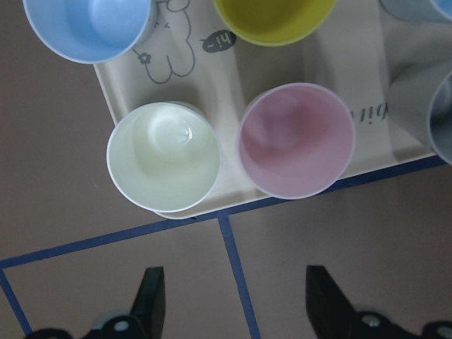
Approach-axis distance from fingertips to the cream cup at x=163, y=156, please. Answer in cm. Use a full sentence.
Looking down the gripper's axis, the fingertips are behind the cream cup at x=163, y=156 by 16.6cm.

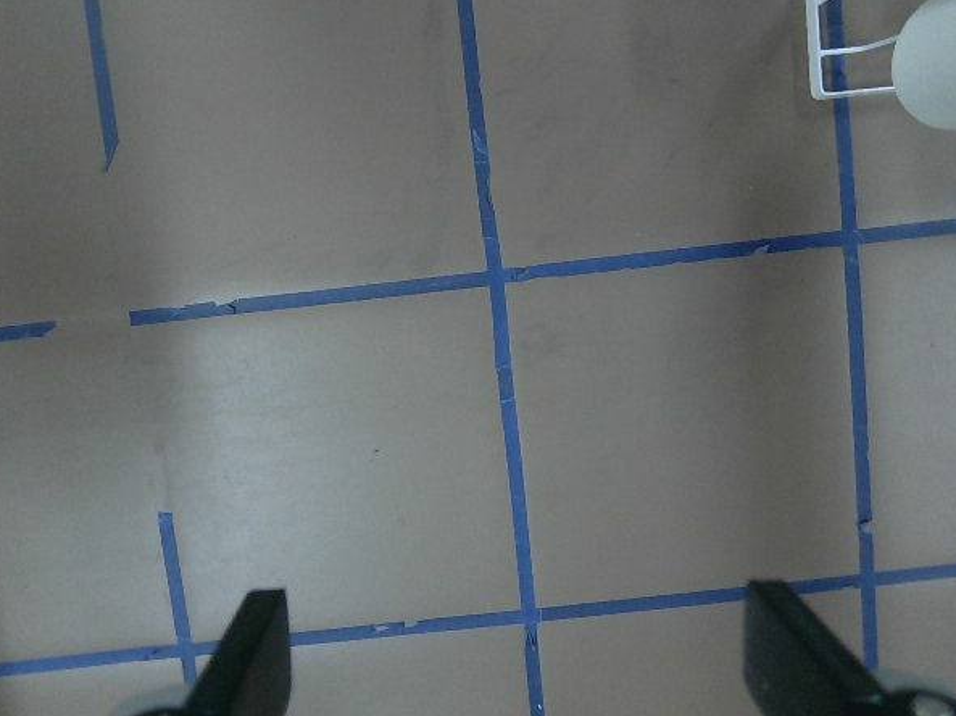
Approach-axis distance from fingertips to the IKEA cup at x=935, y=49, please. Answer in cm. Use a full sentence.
Looking down the gripper's axis, the fingertips are behind the IKEA cup at x=935, y=49 by 24.3cm.

